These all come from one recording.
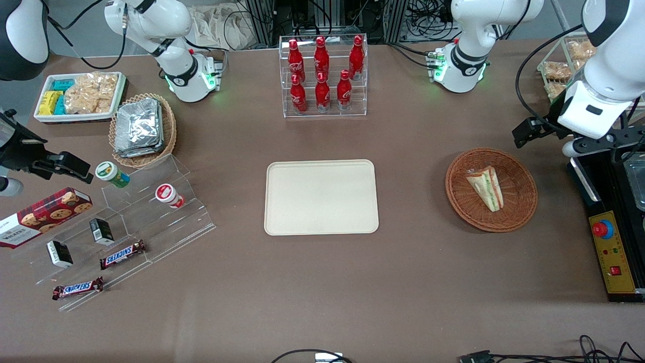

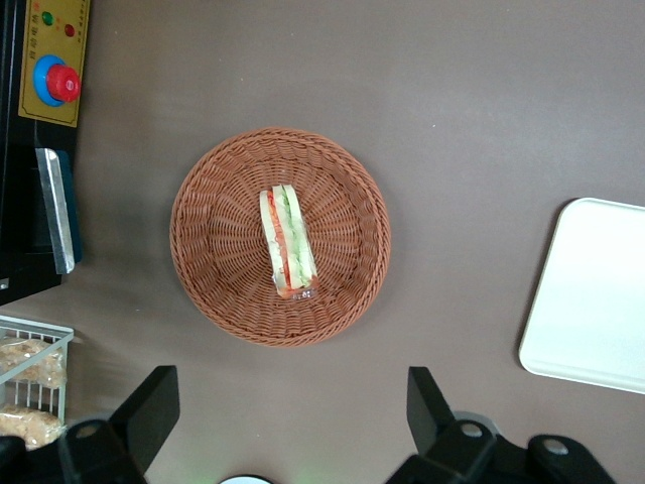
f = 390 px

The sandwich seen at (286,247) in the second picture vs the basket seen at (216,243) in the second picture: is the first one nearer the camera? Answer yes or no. yes
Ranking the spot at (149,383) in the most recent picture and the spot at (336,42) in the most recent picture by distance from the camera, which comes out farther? the spot at (336,42) in the most recent picture
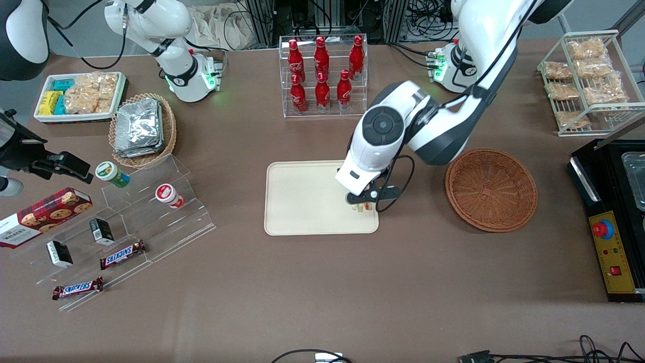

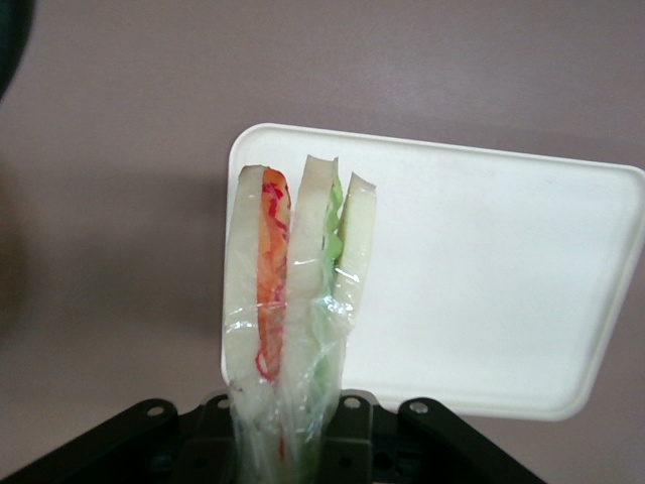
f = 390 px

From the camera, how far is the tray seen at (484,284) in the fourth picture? 38.3cm
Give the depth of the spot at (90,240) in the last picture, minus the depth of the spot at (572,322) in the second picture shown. -19.8cm
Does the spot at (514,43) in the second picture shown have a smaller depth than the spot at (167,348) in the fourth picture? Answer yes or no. no
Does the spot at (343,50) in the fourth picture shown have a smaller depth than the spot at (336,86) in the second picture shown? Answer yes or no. yes
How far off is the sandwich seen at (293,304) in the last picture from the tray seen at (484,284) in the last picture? 31.3cm
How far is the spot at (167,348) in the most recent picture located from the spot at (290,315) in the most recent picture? 32.7cm
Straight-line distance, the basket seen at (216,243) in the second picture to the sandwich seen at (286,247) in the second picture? 14.5cm
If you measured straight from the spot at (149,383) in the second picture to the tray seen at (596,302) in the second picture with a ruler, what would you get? 61.7cm
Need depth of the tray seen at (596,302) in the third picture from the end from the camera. 55.5cm
